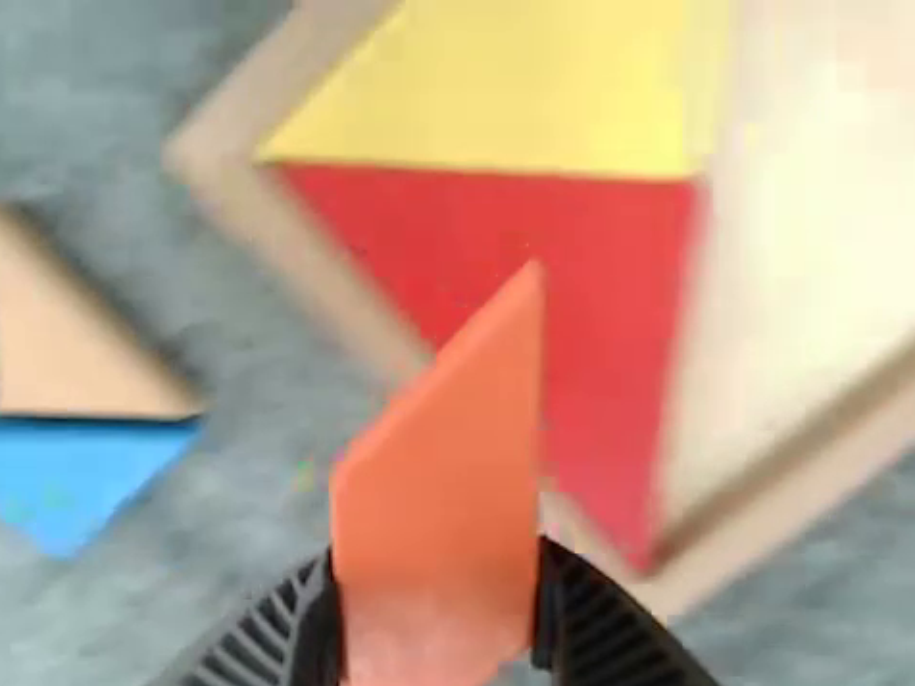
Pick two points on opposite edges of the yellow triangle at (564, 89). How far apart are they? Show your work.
Physical size ≈ 5.7 cm
Endpoints: (318, 89), (717, 89)
Apparent size = 717 − 318 = 399 px
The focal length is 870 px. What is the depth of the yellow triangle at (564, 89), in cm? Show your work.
Distance from the camera = focal length × physical size ÷ apparent size = 870 × 5.7 ÷ 399 = 12.4 cm
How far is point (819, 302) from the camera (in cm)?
14.0
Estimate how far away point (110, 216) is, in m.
0.148
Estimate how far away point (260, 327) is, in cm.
15.3
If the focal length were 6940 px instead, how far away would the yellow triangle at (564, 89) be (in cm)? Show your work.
Distance from the camera = focal length × physical size ÷ apparent size = 6940 × 5.7 ÷ 399 = 99.1 cm
